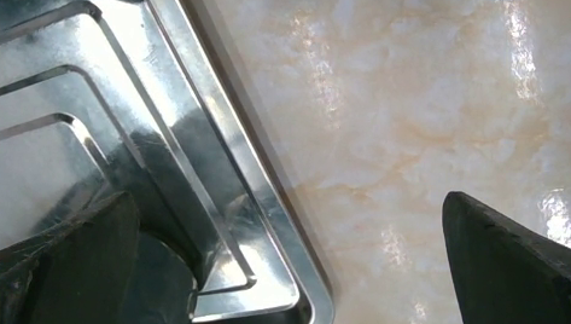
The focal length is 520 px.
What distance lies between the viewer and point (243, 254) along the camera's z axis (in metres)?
0.290

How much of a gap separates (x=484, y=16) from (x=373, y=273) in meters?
0.148

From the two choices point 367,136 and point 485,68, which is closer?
point 485,68

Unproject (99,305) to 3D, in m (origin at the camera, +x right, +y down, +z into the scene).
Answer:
(-0.042, 0.032, 0.122)

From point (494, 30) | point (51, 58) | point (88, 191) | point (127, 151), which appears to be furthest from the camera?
point (88, 191)

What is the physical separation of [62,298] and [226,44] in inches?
5.55

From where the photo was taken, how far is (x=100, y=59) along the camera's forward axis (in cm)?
23.6

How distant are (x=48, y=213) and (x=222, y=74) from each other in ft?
0.488

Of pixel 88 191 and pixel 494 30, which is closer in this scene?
pixel 494 30

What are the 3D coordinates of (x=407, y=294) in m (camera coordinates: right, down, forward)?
(0.066, 0.071, 0.284)

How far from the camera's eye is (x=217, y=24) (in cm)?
21.5

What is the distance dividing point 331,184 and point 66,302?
6.38 inches

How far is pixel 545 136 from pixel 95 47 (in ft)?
0.651

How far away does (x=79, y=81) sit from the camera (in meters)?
0.245

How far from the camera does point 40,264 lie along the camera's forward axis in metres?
0.094

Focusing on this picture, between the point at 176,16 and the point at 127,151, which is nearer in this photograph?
the point at 176,16

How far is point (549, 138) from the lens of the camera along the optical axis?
0.215 m

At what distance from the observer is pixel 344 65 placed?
21.5cm

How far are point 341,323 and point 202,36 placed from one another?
7.27 inches

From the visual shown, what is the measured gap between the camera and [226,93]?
0.737 ft

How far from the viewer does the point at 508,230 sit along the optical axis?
0.358ft

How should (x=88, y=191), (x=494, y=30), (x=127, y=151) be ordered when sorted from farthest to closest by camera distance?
(x=88, y=191) → (x=127, y=151) → (x=494, y=30)

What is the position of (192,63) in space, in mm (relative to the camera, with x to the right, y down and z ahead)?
(-39, -42, 219)
